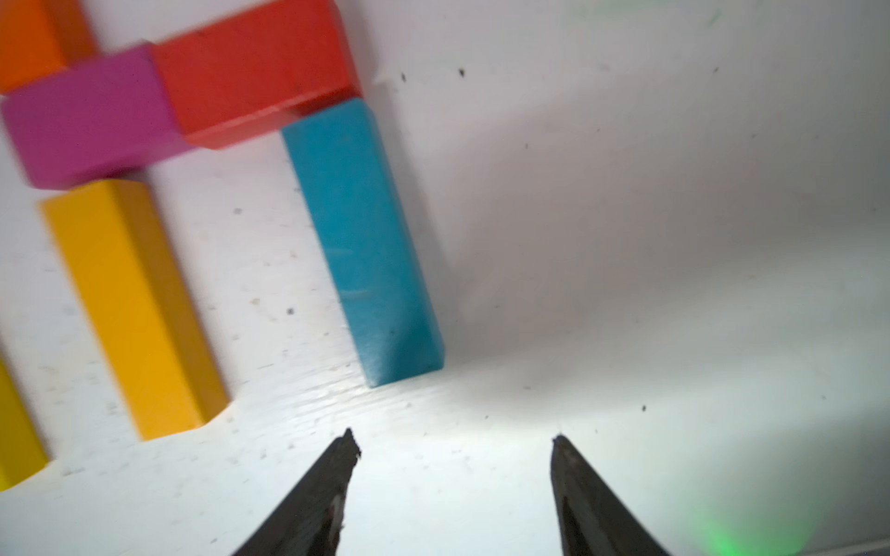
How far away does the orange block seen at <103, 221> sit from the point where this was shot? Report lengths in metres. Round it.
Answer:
Approximately 0.11 m
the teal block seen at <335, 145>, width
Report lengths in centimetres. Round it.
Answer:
Approximately 3 cm
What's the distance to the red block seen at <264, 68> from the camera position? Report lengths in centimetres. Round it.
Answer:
Approximately 10 cm
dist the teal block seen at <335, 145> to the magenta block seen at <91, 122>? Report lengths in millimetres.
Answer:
Approximately 80 mm
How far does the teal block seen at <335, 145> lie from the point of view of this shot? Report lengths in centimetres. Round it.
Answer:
Approximately 10 cm
